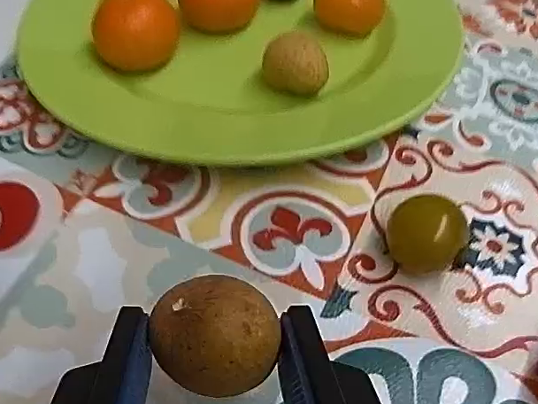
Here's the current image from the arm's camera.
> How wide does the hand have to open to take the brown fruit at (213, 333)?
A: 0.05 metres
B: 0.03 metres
B: 0.03 metres
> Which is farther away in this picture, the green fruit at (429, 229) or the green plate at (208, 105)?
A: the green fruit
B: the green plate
B: the green plate
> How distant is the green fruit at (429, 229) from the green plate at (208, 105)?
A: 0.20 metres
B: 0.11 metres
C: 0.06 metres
B: 0.11 metres
